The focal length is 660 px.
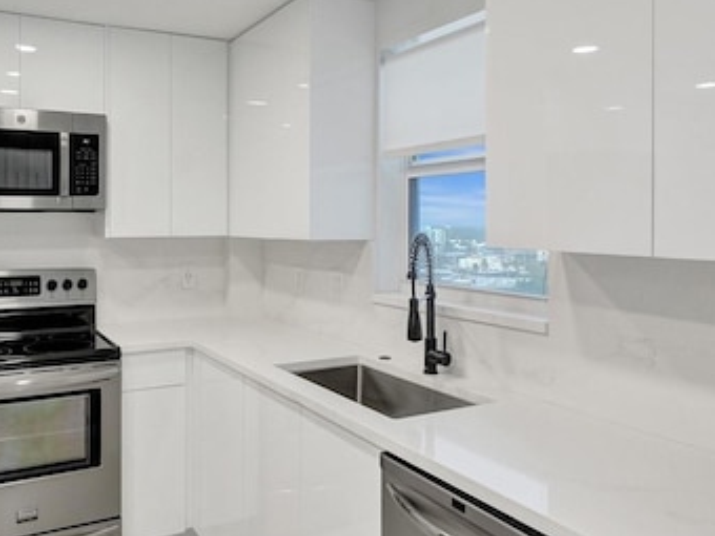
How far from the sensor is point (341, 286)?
115 inches

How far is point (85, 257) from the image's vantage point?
10.4 feet

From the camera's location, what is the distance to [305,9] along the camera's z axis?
8.21 feet

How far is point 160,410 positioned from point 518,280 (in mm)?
1594

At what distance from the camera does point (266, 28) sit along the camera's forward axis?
9.21 feet

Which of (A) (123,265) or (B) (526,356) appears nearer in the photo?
(B) (526,356)

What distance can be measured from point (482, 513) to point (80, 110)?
95.4 inches

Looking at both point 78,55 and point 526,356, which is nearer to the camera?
point 526,356

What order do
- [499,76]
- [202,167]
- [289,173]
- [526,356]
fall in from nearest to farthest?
[499,76] < [526,356] < [289,173] < [202,167]

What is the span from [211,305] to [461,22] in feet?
6.77

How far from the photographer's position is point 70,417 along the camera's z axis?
101 inches

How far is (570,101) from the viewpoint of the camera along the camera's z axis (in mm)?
1497

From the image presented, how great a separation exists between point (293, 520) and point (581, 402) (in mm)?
925

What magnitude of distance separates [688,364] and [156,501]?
7.07ft

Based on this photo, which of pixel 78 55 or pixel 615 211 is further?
pixel 78 55

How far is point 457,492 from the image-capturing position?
144 cm

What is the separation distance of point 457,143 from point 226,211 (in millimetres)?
1417

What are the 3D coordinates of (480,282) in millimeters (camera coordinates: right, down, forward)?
(417, 44, 2347)

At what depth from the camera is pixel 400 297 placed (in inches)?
103

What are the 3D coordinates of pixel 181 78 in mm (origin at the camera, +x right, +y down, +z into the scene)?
(-870, -936, 3100)

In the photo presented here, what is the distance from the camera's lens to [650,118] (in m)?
1.33

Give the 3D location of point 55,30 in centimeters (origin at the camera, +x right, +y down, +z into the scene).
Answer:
(-136, -107, 275)

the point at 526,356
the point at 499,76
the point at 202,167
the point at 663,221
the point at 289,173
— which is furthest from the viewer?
the point at 202,167
